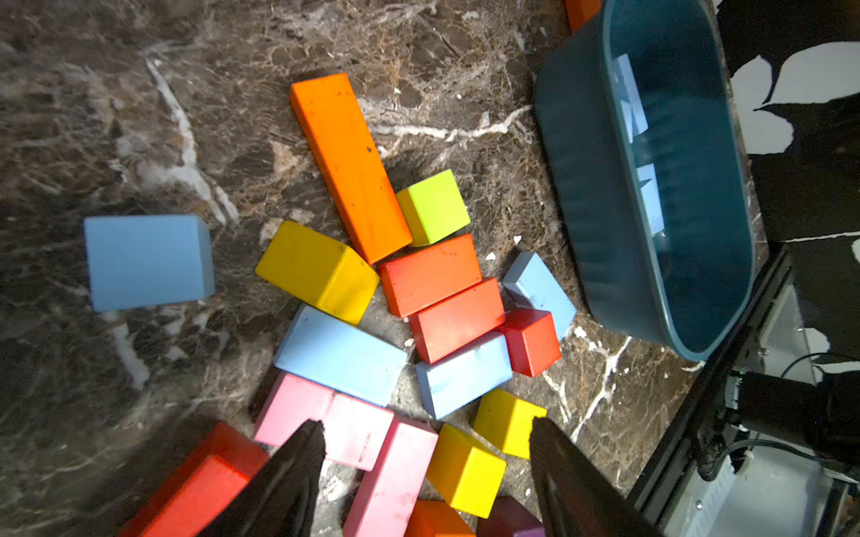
**If you numbered the lime-green cube at column 431, row 200 and the blue block at column 148, row 254 from right to left, which would get number 1: the lime-green cube at column 431, row 200 or the blue block at column 148, row 254?
Options: the blue block | the lime-green cube**
the lime-green cube

**In a mirror-image copy of this picture, where would the blue block at column 148, row 254 be relative to the lime-green cube at column 431, row 200: right or left?
Options: left | right**
right

**Relative to the blue block at column 148, row 254, does the lime-green cube at column 431, row 200 belong to the foreground or the background of the shot?
Options: the background | the foreground**
the background

